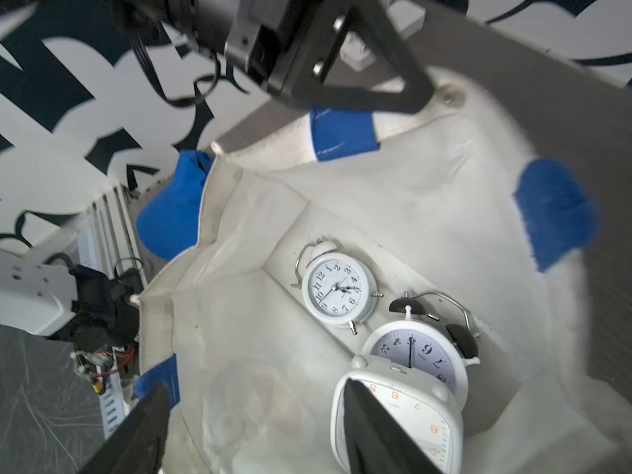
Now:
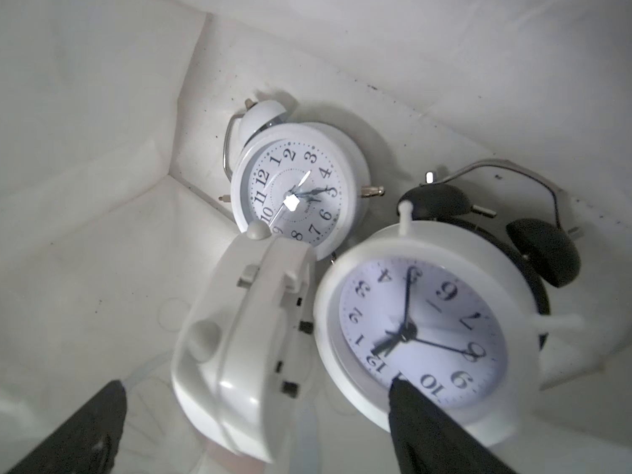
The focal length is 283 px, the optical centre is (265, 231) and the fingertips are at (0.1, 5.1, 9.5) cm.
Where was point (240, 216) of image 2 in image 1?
[306, 294]
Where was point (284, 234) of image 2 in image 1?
[328, 308]
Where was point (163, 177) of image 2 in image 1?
[259, 268]
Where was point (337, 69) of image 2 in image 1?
[363, 234]
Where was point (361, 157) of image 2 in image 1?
[372, 276]
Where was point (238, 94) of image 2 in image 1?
[312, 235]
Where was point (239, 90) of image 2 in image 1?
[313, 233]
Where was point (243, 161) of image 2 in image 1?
[311, 267]
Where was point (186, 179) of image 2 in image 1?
[269, 272]
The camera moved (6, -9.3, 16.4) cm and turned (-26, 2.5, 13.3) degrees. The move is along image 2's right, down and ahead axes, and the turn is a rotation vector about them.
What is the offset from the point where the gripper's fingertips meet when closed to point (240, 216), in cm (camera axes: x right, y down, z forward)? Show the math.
Same point in image 1: (306, 294)
Lens distortion: small, but non-square pixels can throw off triangulation
Estimated depth ≈ 19.5 cm
Right of the camera = (x - centre x) · depth / focal length = (240 - 265) · 19.5 / 283 = -1.7 cm
Down from the camera = (y - centre y) · depth / focal length = (216 - 231) · 19.5 / 283 = -1.0 cm
From the fingertips = (right, down, depth) - fingertips = (-1.7, -1.0, 19.5) - (0.1, 5.1, 9.5) = (-1.8, -6.1, 10.0) cm
Is that point where the fingertips would close? no
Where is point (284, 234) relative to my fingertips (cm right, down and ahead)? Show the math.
Same point in image 1: (328, 308)
Lens distortion: small, but non-square pixels can throw off triangulation
Estimated depth ≈ 18.2 cm
Right of the camera = (x - centre x) · depth / focal length = (284 - 265) · 18.2 / 283 = 1.2 cm
Down from the camera = (y - centre y) · depth / focal length = (234 - 231) · 18.2 / 283 = 0.2 cm
From the fingertips = (right, down, depth) - fingertips = (1.2, 0.2, 18.2) - (0.1, 5.1, 9.5) = (1.1, -4.9, 8.7) cm
Is that point where the fingertips would close? no
